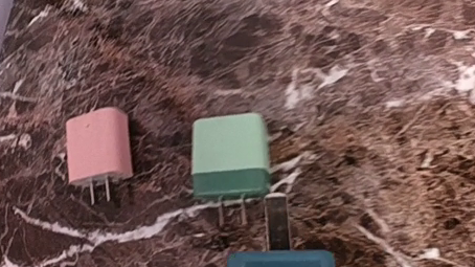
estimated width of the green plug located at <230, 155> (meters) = 0.043
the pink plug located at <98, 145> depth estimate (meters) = 0.204
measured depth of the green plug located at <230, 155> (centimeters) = 19.1
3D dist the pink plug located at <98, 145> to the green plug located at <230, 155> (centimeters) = 8.7
